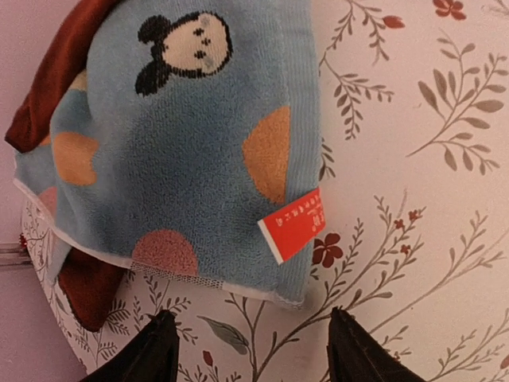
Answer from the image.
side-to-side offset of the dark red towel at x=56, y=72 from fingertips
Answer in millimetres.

158 mm to the left

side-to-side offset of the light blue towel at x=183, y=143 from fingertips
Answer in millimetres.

35 mm to the left

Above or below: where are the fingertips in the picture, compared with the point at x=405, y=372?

above

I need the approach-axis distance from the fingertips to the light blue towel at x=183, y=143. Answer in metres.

about 0.065 m

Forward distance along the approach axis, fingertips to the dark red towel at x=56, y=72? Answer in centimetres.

about 12.5 cm

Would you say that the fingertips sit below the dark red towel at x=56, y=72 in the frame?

yes

